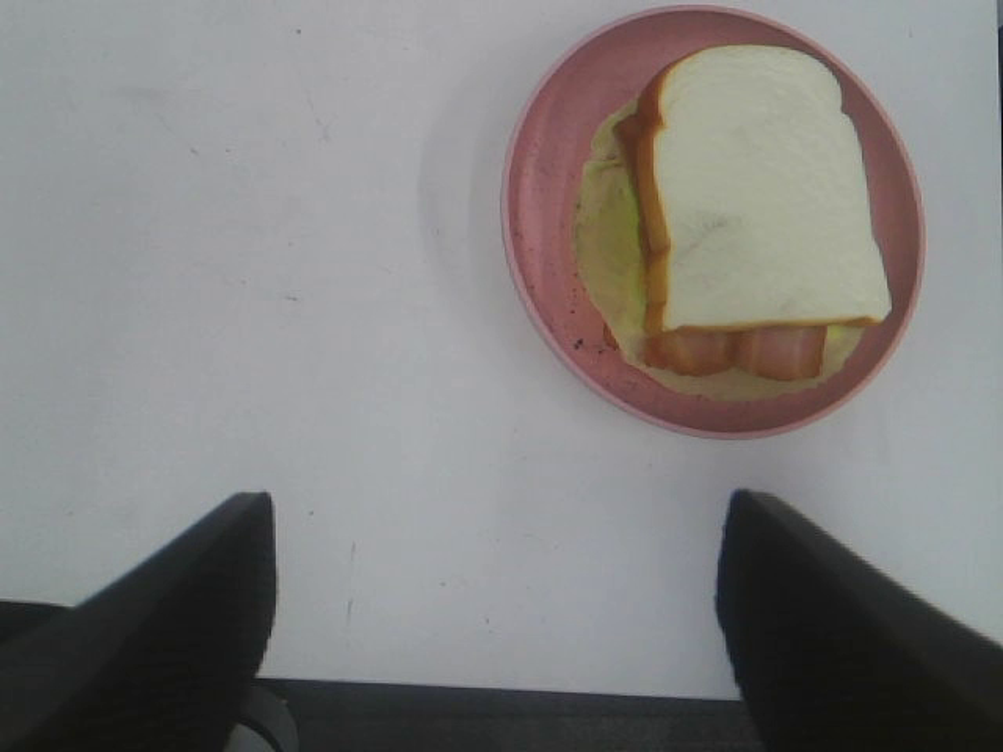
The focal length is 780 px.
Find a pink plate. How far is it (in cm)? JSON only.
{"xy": [541, 204], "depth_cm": 37.7}
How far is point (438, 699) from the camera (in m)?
0.345
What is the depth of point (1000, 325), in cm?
42.0
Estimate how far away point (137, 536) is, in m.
0.336
